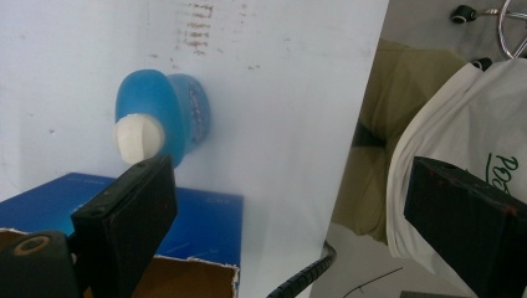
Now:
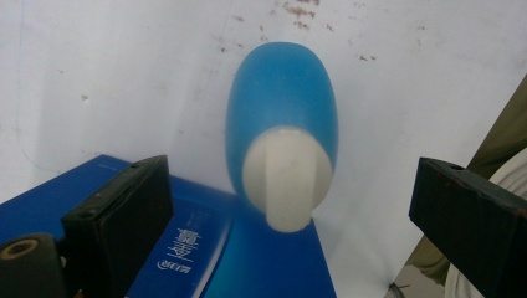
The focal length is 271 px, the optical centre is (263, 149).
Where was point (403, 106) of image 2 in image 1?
[290, 97]
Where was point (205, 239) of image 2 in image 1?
hidden
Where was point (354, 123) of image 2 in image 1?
[257, 116]
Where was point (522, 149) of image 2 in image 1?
[416, 117]
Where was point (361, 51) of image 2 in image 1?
[247, 63]
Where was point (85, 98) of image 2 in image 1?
[52, 132]
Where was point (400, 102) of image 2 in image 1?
[287, 95]
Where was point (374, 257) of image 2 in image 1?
[303, 221]
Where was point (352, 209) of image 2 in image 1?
[274, 184]
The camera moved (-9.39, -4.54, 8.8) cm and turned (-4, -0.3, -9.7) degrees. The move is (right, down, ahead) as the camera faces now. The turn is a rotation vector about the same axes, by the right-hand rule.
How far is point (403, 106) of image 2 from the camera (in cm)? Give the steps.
Same point in image 1: (290, 97)
Lens distortion: small
With the camera's turn undone = (290, 97) rotated by (4, 0.3, 9.7) degrees = (302, 83)
Disparity in x = 302 - 403 = -101 px
Pixels from centre = 302 - 263 = 39 px
Depth = (focal length * move right - pixels from centre * move ahead) / disparity = (271 * (-9.39) - 39 * 8.8) / (-101) = (-2544.69 - 343.2) / (-101) = -2887.89 / (-101) = 28.6 cm
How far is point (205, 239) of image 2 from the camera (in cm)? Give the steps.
Same point in image 1: hidden, so can't triangulate
Depth: about 22.1 cm
